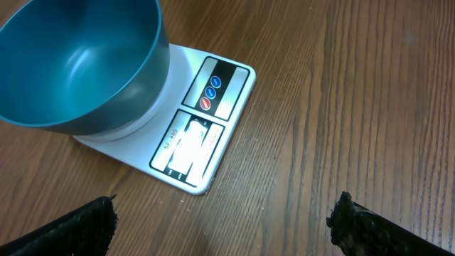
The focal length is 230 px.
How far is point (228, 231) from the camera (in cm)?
21.5
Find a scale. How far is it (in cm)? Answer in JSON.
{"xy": [171, 143], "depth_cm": 23.6}
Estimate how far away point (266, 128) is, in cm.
24.8
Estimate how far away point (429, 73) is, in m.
0.24
